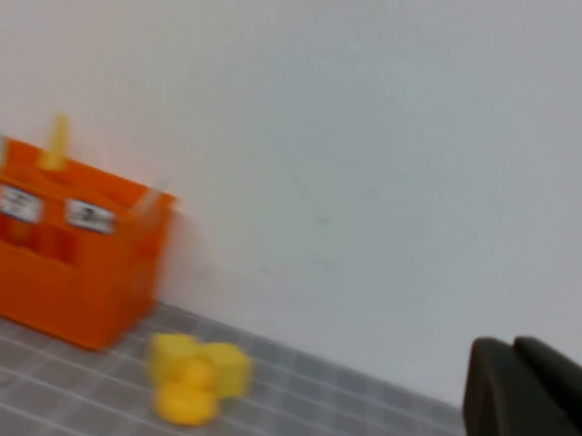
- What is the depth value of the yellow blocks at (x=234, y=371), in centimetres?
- 49.6 cm
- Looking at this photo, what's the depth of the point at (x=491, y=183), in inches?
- 22.8 in
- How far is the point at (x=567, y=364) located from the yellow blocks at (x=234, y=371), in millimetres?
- 421 mm
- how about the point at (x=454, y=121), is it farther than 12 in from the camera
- Yes
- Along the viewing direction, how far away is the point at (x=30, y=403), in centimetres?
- 43.0 cm
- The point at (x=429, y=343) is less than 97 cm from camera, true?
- Yes
